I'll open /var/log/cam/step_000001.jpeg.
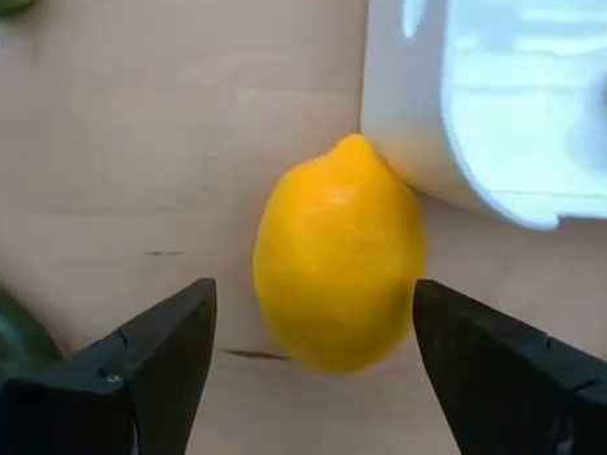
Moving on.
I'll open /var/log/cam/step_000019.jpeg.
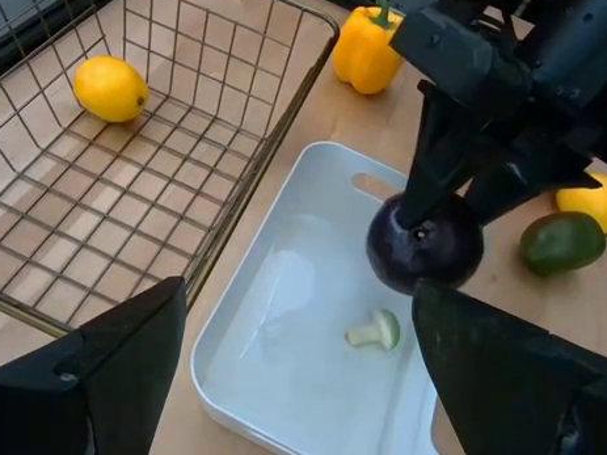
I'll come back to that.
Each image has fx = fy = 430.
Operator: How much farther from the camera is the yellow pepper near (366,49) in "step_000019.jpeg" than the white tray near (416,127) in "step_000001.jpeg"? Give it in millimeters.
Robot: 307mm.
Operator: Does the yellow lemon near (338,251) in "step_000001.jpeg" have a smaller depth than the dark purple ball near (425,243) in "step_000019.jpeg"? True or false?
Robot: True.
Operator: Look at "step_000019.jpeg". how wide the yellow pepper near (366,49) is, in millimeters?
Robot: 71mm.
